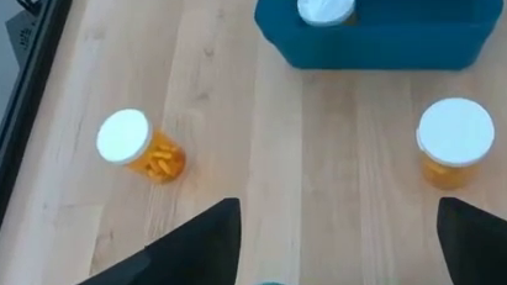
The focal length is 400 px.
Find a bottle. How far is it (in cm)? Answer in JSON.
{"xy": [457, 125], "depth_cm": 24.6}
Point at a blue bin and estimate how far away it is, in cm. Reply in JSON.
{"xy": [429, 4], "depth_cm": 36.3}
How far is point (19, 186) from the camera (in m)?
0.395
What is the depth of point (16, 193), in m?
0.393
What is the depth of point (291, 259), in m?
0.304
